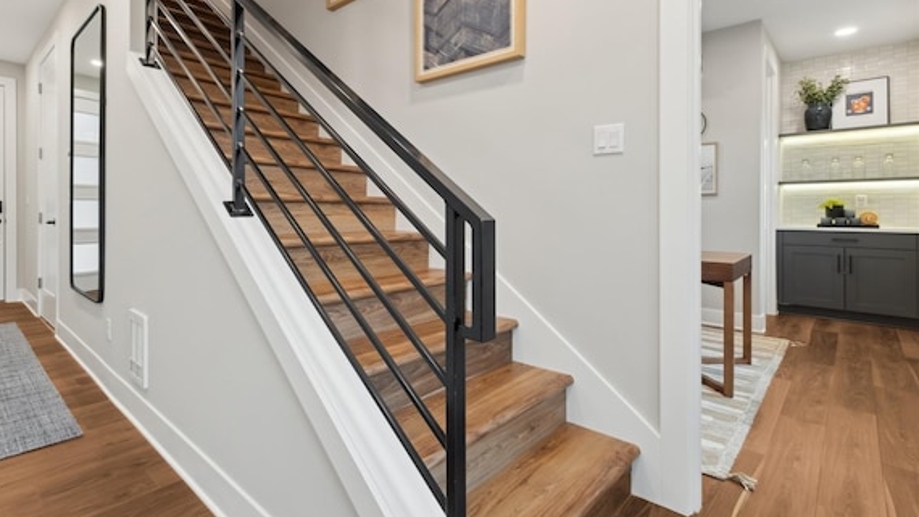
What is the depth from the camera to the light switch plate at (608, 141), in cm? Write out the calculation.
Edge pixels: (609, 123), (609, 154)
Actual size across the view ≈ 10.9 cm
Size in pixels = 154 - 123 = 31 px
Focal length ≈ 470 px
Depth = focal length · actual size / size in pixels = 470 · 10.9 / 31 = 165.3 cm
